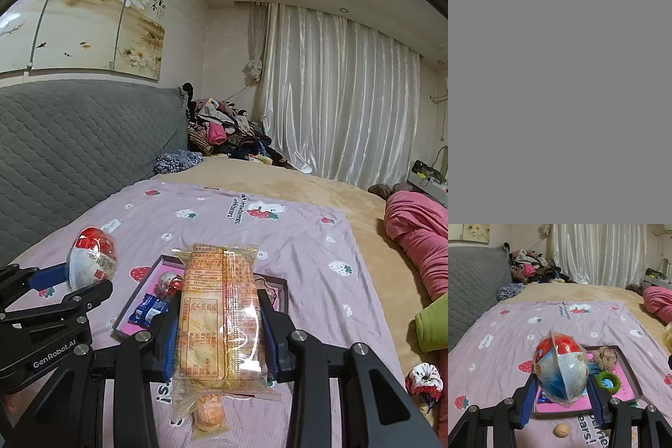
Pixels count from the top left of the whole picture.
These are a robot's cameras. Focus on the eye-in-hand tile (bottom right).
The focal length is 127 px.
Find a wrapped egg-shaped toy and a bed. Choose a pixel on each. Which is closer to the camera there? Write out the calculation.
Wrapped egg-shaped toy: at (562, 367), depth ≈ 9.7 cm
Bed: at (504, 347), depth ≈ 47.5 cm
Depths: 9.7 < 47.5
Closer to the camera: wrapped egg-shaped toy
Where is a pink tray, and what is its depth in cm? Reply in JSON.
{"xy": [626, 363], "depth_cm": 39.8}
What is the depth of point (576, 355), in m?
0.106
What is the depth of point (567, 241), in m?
1.819
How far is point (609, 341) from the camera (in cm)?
51.2
